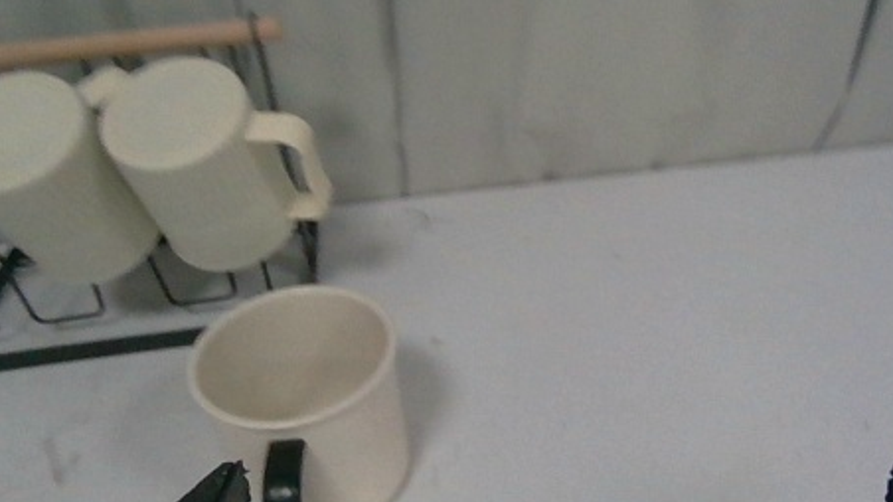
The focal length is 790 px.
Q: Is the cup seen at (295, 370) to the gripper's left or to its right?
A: left
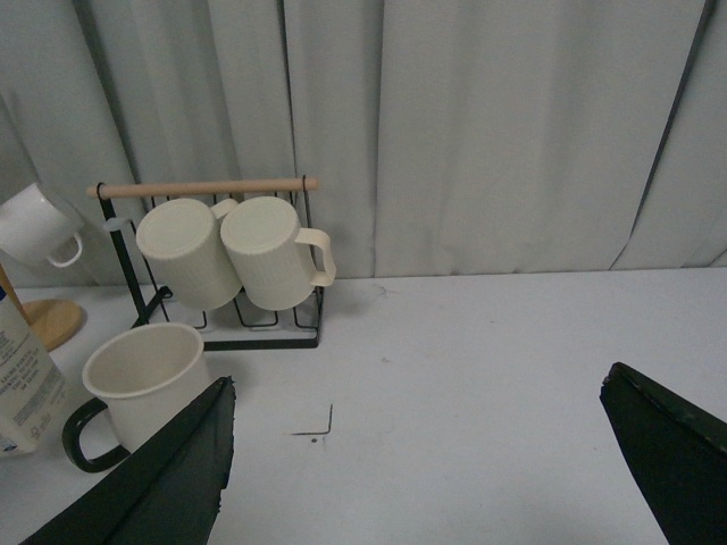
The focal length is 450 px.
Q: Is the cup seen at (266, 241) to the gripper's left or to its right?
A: left
